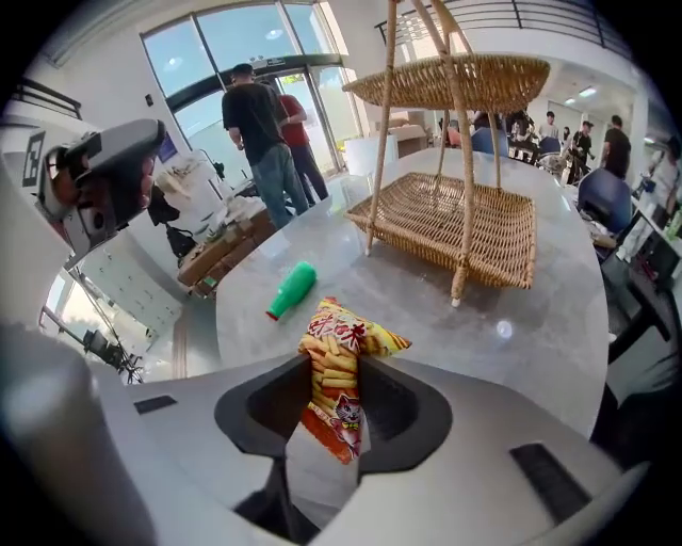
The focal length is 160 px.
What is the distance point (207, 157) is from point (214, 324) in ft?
7.13

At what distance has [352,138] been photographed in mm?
3045

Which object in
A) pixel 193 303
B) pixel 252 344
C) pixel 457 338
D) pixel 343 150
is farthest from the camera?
pixel 343 150

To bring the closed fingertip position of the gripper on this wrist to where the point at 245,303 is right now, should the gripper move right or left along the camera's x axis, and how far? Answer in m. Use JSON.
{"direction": "left", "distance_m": 0.159}

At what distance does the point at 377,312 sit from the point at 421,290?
6.2cm

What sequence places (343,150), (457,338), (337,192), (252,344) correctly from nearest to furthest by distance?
1. (457,338)
2. (252,344)
3. (337,192)
4. (343,150)

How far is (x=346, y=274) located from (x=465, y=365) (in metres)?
0.18

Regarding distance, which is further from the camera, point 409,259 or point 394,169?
point 394,169

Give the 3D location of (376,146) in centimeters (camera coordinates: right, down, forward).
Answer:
(59.5, -200.4, 210.1)

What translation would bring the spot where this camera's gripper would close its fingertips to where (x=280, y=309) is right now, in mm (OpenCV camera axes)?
(-70, -6, 98)

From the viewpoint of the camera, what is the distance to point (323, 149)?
114.58 inches

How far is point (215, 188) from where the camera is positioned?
201.4cm

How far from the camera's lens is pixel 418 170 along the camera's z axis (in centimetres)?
46.6

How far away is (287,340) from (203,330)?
1.95 metres

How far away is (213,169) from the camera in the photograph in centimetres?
165.8

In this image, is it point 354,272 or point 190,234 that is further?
point 190,234

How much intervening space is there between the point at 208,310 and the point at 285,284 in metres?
2.08

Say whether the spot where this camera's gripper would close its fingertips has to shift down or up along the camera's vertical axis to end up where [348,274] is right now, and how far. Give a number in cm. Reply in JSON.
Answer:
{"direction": "up", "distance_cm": 5.3}

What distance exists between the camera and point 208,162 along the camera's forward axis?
5.100 feet

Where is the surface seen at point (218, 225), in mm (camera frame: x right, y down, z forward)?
(-1386, -569, 1577)

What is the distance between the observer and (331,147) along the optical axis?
115.36 inches

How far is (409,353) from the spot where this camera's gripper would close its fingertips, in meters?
0.09

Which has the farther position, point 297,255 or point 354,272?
point 297,255

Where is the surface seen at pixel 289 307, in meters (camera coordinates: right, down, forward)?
(-0.069, 0.046, 0.216)

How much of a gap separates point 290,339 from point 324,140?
154.11 inches

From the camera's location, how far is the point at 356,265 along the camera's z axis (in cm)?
24.7

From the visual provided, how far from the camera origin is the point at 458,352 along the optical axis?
128 mm
